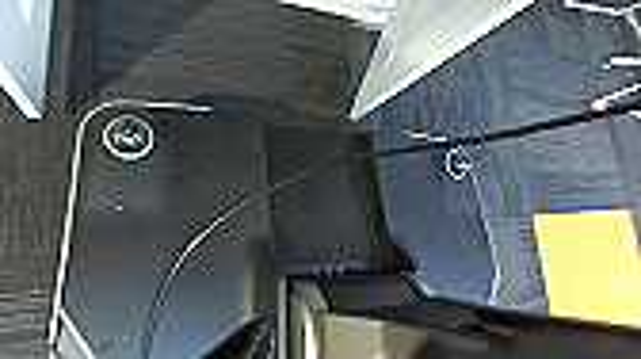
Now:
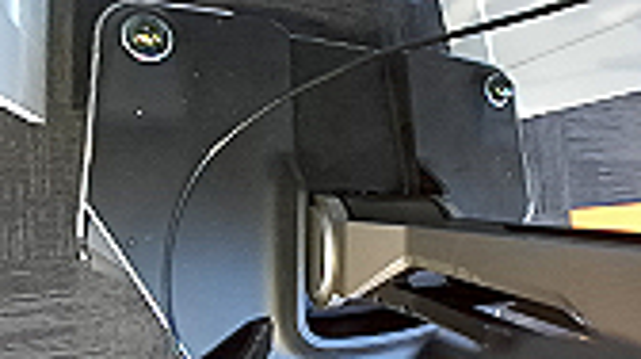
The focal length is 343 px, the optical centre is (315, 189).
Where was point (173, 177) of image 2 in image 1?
[152, 273]
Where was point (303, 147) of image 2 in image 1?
[280, 230]
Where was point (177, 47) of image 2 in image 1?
[158, 144]
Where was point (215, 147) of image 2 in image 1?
[193, 242]
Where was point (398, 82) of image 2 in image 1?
[366, 162]
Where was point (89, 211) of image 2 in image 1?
[62, 317]
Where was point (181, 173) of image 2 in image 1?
[158, 271]
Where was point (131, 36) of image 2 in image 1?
[113, 136]
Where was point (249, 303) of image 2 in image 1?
out of view
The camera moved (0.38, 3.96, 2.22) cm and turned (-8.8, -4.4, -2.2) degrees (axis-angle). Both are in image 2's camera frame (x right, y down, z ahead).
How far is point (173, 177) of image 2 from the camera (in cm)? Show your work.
In image 1: (152, 273)
Lens distortion: small
Without the rotation = (152, 273) rotated by (8.8, 4.4, 2.2) degrees = (185, 212)
Shift in y = 212 − 177 = 35 px
Pixels from centre = 212 − 189 = 23 px
Depth = (focal length × move down − pixels from centre × move ahead) ÷ shift = (343 × 3.96 − 23 × 2.22) ÷ 35 = (1358.28 − 51.06) ÷ 35 = 1307.22 ÷ 35 = 37.3 cm
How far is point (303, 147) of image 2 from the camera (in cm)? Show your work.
In image 1: (280, 230)
Lens distortion: small
Without the rotation = (280, 230) rotated by (8.8, 4.4, 2.2) degrees = (306, 176)
Shift in y = 176 − 147 = 29 px
Pixels from centre = 176 − 189 = -13 px
Depth = (focal length × move down − pixels from centre × move ahead) ÷ shift = (343 × 3.96 − (-13) × 2.22) ÷ 29 = (1358.28 − (-28.86)) ÷ 29 = 1387.14 ÷ 29 = 47.8 cm
